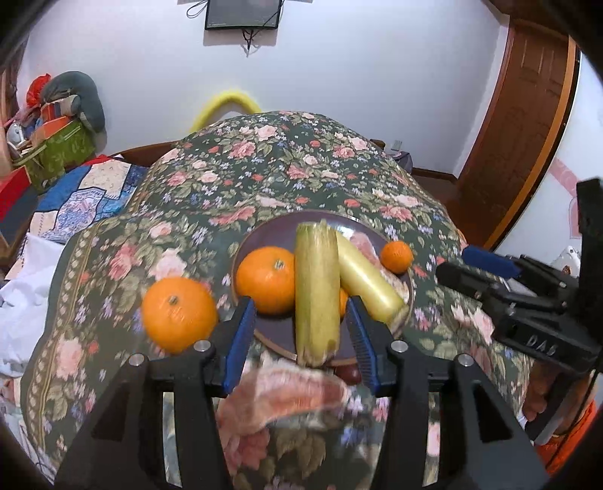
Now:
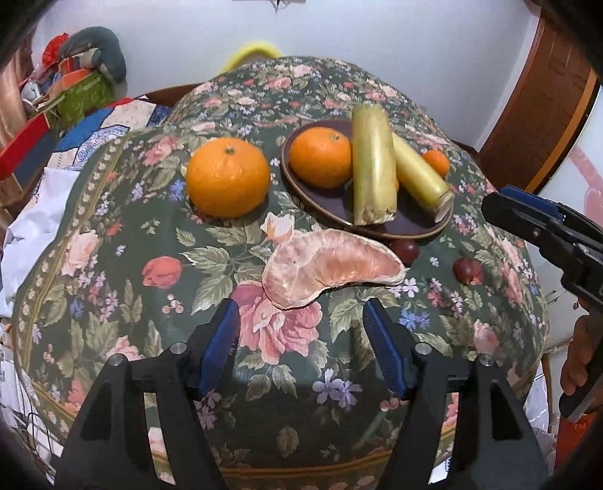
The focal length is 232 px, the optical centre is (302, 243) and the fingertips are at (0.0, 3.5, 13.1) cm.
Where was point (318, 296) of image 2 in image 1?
[264, 427]
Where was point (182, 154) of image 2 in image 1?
[141, 273]
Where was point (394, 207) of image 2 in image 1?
[336, 342]
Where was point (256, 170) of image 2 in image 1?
[199, 316]
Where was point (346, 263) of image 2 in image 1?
[287, 401]
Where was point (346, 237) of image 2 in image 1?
[288, 377]
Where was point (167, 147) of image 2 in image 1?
[127, 260]
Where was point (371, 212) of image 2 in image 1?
[309, 356]
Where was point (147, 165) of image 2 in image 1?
[112, 279]
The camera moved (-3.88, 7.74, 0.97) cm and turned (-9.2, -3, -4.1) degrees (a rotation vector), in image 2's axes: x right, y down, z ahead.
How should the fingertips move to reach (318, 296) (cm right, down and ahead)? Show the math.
Same point in image 1: (264, 427)
Lens distortion: too large to triangulate
Depth ≈ 14.4 cm
Right of the camera = (x - centre x) × depth / focal length = (318 - 302) × 14.4 / 232 = 1.0 cm
Down from the camera = (y - centre y) × depth / focal length = (296 - 243) × 14.4 / 232 = 3.3 cm
Offset = (right, down, depth) - fingertips = (1.0, 3.3, 14.4) - (0.0, 3.5, 13.1) = (1.0, -0.2, 1.3) cm
Is that point where the fingertips would close? maybe
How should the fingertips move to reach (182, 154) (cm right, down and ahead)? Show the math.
Same point in image 1: (141, 273)
Lens distortion: too large to triangulate
Depth ≈ 20.3 cm
Right of the camera ≈ -12.2 cm
Down from the camera ≈ -9.0 cm
Offset = (right, down, depth) - fingertips = (-12.2, -9.0, 20.3) - (0.0, 3.5, 13.1) = (-12.2, -12.5, 7.2) cm
Is that point where the fingertips would close? no
